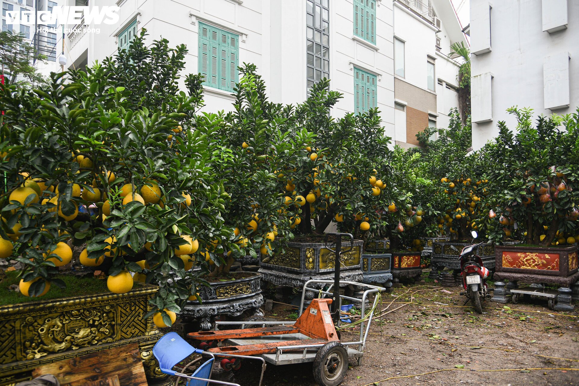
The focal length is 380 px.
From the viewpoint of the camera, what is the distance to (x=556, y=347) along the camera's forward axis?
16.9ft

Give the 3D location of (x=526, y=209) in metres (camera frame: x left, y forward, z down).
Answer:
(-4.92, 7.80, 0.34)

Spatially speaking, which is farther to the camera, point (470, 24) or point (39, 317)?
point (470, 24)

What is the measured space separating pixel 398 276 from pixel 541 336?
382cm

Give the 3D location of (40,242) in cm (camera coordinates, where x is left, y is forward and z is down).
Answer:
(153, 231, 31)

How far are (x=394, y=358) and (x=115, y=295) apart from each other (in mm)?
3675

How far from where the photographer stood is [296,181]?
21.7 ft

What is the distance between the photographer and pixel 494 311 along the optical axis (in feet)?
23.6

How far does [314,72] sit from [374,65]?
3.77 meters

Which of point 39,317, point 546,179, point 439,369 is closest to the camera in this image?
point 39,317

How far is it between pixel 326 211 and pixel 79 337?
5857 mm

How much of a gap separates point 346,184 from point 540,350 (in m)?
3.97

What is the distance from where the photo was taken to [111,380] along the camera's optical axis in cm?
254

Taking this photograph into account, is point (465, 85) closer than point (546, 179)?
No

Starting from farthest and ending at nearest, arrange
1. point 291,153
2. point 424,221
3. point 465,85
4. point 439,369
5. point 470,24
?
point 465,85 → point 470,24 → point 424,221 → point 291,153 → point 439,369

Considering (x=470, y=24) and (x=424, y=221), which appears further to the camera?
(x=470, y=24)

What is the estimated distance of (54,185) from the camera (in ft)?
8.13

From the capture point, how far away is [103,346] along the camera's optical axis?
2605 mm

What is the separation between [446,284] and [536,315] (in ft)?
10.0

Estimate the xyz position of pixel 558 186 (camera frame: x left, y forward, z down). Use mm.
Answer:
(-5167, 7195, -119)

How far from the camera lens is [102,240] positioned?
2385 millimetres

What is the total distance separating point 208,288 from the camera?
5.02 meters

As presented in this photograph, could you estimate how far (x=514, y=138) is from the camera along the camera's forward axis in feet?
27.7
